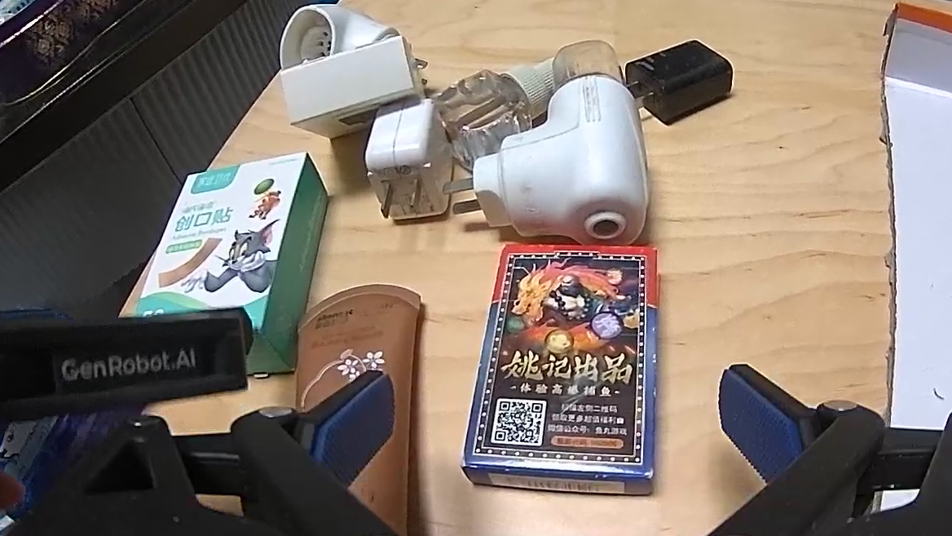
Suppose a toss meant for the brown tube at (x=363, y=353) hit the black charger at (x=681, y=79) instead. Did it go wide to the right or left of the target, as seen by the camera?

right

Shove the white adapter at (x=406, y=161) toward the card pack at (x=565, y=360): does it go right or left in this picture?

right

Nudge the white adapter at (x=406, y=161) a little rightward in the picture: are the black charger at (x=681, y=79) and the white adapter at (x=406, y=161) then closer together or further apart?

closer together

